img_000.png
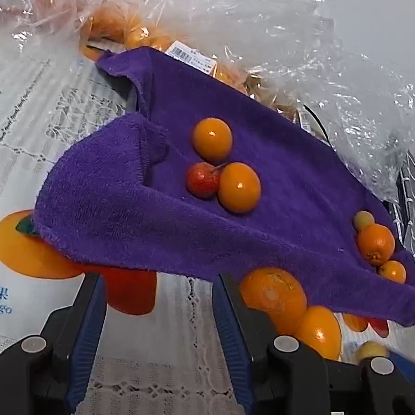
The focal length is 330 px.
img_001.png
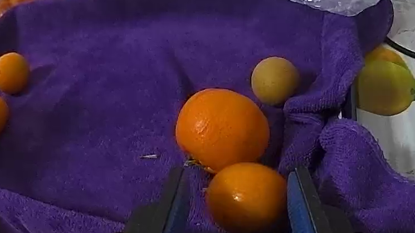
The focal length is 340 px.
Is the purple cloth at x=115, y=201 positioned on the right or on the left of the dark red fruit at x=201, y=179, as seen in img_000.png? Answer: Left.
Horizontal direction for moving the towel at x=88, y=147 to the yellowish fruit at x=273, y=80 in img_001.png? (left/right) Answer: Right.
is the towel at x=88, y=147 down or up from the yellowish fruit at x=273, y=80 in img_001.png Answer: Down.
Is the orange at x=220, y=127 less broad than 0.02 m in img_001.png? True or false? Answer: False.
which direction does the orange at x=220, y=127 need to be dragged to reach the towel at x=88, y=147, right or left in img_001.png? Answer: Left.
